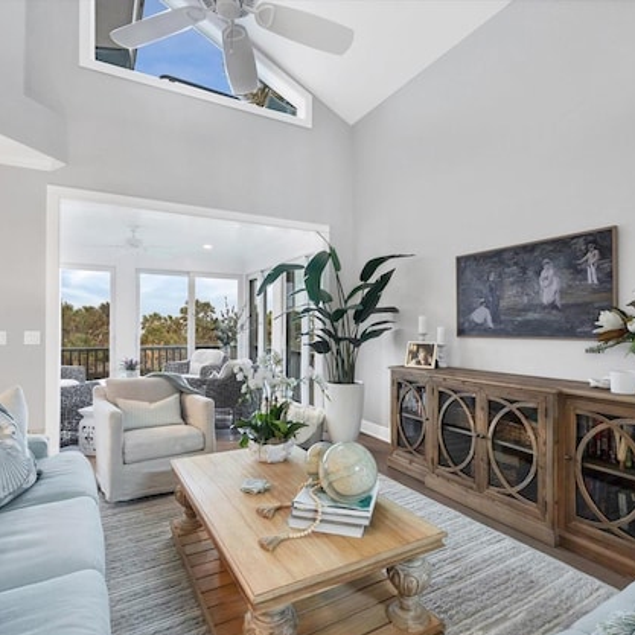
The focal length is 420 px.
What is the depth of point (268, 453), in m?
2.393
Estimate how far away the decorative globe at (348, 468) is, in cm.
169.2
